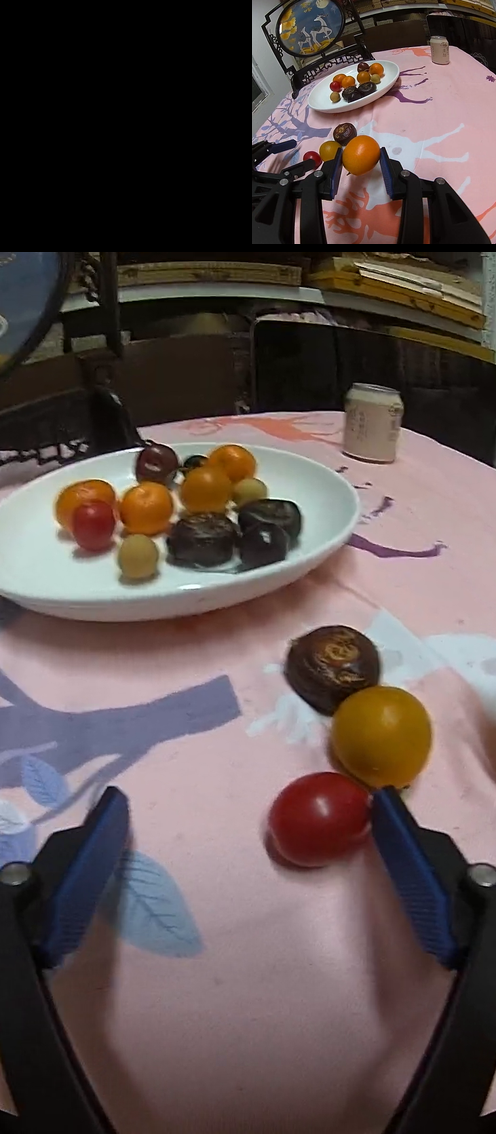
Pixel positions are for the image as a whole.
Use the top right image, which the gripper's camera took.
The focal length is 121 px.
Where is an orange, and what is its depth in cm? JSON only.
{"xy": [361, 154], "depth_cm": 10.6}
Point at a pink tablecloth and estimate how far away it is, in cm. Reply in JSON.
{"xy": [442, 120], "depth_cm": 16.5}
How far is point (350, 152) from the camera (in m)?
0.110
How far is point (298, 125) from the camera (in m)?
0.282
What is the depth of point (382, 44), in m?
0.967
